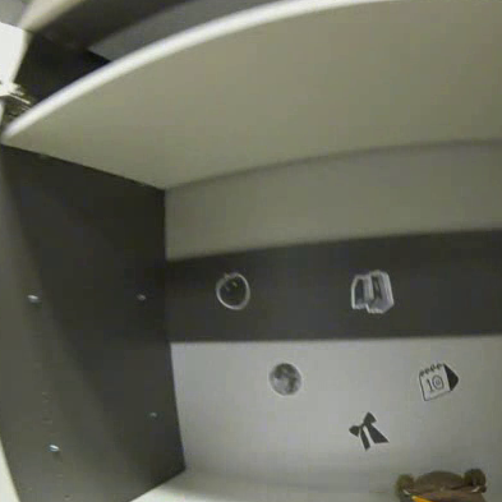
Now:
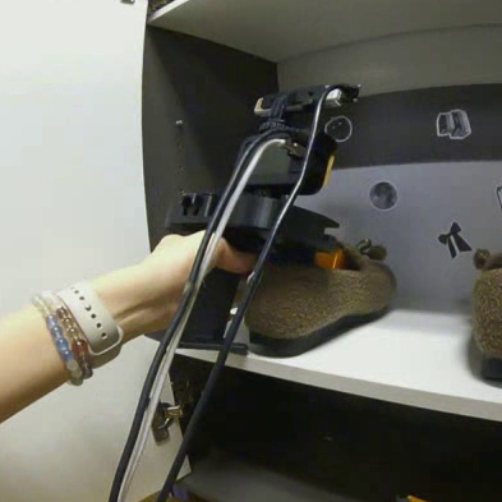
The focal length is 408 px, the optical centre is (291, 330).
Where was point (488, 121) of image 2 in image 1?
[414, 286]
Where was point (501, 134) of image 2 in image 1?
[428, 302]
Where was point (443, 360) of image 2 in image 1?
out of view
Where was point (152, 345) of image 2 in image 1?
out of view
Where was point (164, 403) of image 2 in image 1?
out of view
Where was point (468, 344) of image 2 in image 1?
out of view
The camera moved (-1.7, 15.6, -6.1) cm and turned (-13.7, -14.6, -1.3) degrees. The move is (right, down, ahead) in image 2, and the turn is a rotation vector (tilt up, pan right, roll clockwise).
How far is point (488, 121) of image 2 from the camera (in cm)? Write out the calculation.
Same point in image 1: (414, 286)
Lens distortion: too large to triangulate
Depth ≈ 39.5 cm
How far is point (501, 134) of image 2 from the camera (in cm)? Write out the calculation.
Same point in image 1: (428, 302)
Lens distortion: too large to triangulate
Depth ≈ 39.3 cm
